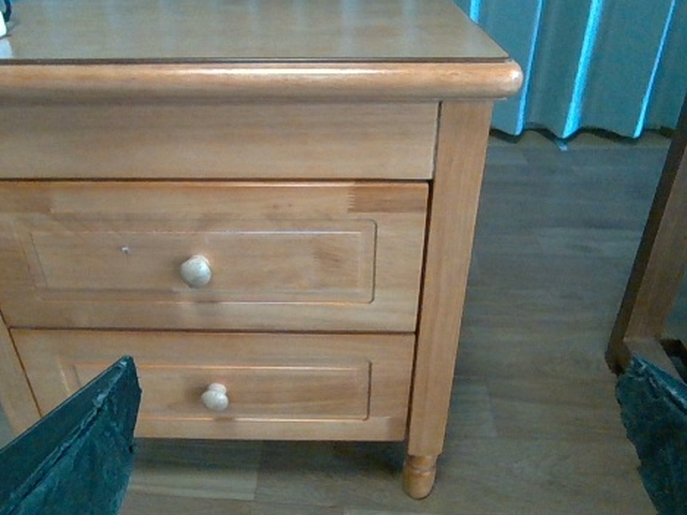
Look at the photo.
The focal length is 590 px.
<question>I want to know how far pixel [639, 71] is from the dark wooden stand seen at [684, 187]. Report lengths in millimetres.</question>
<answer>approx 848 millimetres</answer>
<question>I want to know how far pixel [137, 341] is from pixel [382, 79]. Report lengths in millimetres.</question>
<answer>approx 320 millimetres</answer>
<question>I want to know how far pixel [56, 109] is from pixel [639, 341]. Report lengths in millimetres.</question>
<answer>approx 740 millimetres</answer>
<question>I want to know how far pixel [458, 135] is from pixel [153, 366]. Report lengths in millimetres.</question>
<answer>approx 345 millimetres</answer>
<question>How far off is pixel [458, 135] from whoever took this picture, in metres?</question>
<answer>0.417 metres from the camera.</answer>
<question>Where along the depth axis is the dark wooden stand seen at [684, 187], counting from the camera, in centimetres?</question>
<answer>The dark wooden stand seen at [684, 187] sits about 66.1 centimetres away.</answer>
